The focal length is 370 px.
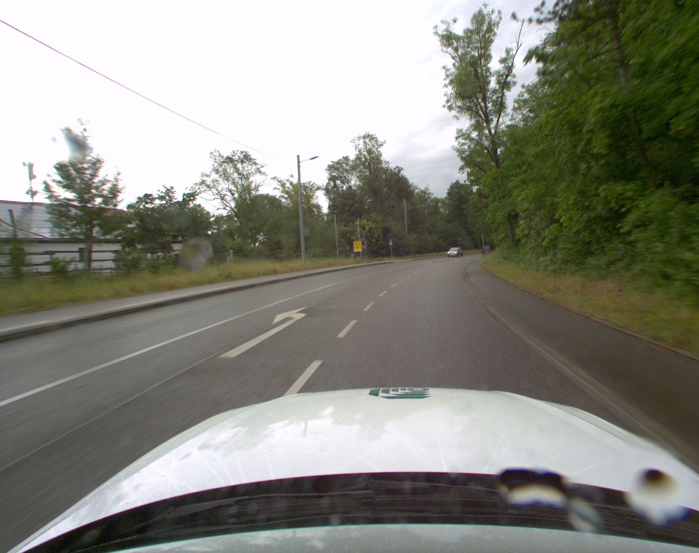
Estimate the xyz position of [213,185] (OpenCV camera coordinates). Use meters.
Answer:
(-22.71, -15.46, 65.35)

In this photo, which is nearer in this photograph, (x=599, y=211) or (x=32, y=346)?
(x=32, y=346)

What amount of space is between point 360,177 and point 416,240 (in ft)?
75.7

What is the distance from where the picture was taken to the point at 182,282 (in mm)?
17398

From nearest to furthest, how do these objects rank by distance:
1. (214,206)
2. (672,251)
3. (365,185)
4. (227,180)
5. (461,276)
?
1. (672,251)
2. (461,276)
3. (365,185)
4. (227,180)
5. (214,206)

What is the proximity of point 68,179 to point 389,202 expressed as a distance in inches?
2084

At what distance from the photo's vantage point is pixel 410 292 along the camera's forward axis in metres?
13.3

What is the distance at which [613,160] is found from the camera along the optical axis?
7980 millimetres

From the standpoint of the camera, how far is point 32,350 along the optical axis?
661 cm

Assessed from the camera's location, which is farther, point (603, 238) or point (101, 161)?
point (101, 161)

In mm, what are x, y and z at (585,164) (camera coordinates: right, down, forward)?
(6234, -2895, 8799)

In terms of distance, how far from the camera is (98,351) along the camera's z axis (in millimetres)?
6365

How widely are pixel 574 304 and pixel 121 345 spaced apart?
27.4ft

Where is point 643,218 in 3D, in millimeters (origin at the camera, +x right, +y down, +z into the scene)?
(6005, -1143, 6749)

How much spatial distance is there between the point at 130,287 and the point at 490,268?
16.7m

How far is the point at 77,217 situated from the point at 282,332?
1775 centimetres

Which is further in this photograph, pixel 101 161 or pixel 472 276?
pixel 101 161

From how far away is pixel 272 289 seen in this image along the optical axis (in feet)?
49.9

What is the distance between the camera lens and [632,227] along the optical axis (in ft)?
24.0

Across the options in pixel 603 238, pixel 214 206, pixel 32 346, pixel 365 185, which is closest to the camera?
pixel 32 346

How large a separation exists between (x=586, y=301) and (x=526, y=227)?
7873 millimetres

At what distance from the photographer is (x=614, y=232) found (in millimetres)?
8268

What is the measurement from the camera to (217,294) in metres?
13.8
